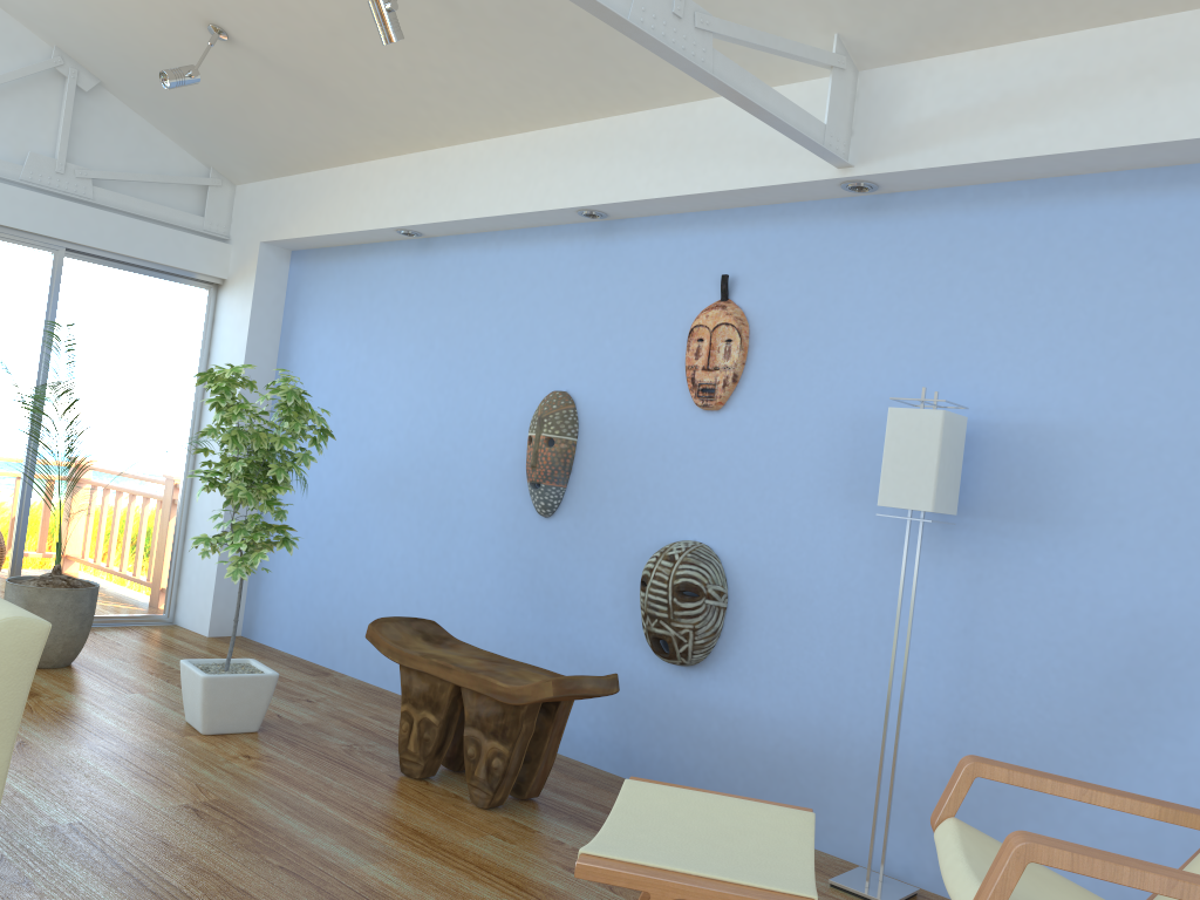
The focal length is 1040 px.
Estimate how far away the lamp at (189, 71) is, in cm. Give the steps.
Edge pixels: (166, 89), (226, 32)
Real size ~ 36.1 cm
Apparent size = sqrt((226 - 166)**2 + (89 - 32)**2) = 83 px
Distance from the camera = focal length * real size / apparent size = 1040 * 36.1 / 83 = 452.3 cm
